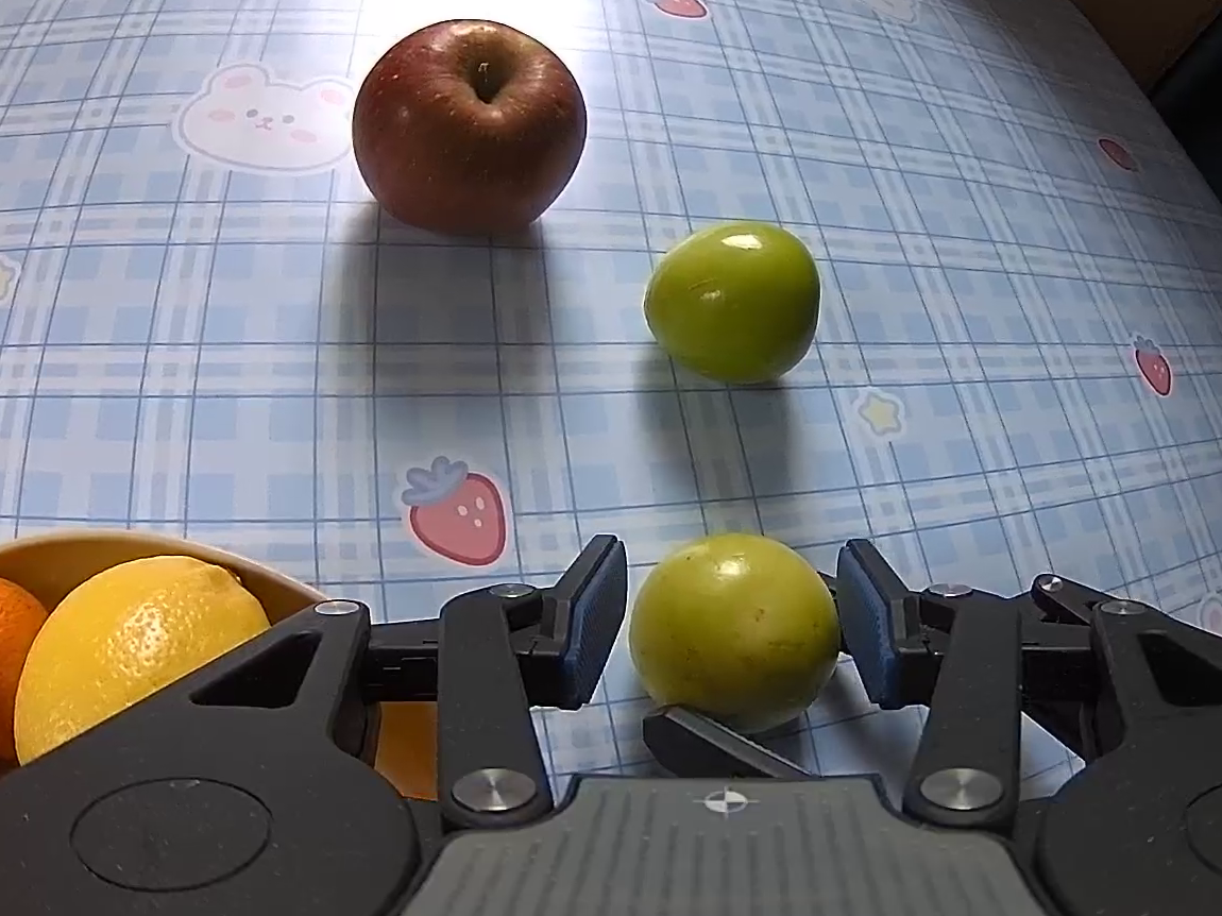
1. Should a gripper that must stay clear of the red apple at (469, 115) avoid moving left from the green fruit at (734, 297), as seen by the camera?
Yes.
2. Does moving the fruit bowl at (404, 747) to the image centre require decreasing its x-coordinate?
No.
3. If the red apple got shoved toward the green fruit at (734, 297), would it move to the right from the camera's view?
Yes.
